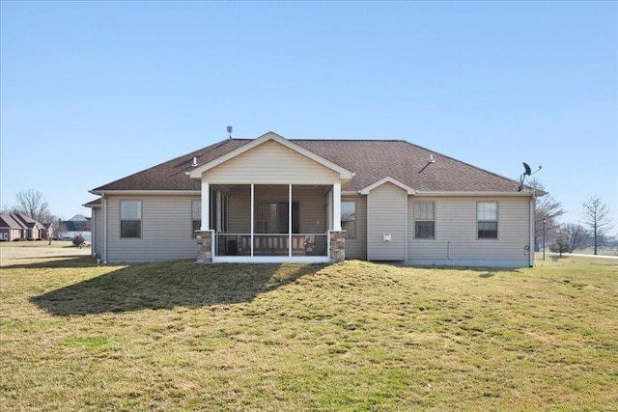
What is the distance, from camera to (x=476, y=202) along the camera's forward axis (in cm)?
1834

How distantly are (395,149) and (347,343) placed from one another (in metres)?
15.7

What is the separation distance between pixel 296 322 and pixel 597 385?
515cm

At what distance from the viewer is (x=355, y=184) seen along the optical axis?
61.1ft

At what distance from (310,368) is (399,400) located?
1540mm

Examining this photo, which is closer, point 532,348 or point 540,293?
point 532,348

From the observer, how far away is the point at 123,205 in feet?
60.2

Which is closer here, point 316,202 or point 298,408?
point 298,408

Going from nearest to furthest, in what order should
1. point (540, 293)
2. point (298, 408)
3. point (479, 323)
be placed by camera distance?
point (298, 408)
point (479, 323)
point (540, 293)

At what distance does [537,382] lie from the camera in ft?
21.4

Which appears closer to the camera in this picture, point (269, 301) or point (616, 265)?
point (269, 301)

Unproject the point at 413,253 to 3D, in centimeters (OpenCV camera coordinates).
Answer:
(419, 189, 1814)

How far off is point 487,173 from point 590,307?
10.0 metres

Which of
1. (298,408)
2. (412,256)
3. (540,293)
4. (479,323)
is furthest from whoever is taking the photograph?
(412,256)

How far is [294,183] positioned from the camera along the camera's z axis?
14750 millimetres

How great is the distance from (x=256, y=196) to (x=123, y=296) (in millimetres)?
8182

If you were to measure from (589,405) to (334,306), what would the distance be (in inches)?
211

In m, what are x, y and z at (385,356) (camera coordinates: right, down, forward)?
(1.25, 2.46, 7.42)

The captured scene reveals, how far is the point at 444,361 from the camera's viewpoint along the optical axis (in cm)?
721

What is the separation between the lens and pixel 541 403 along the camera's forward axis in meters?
5.91

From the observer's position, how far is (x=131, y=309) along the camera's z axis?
10.3m

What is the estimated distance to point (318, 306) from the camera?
1023 centimetres

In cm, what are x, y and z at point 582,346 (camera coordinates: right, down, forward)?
(485, 250, 805)
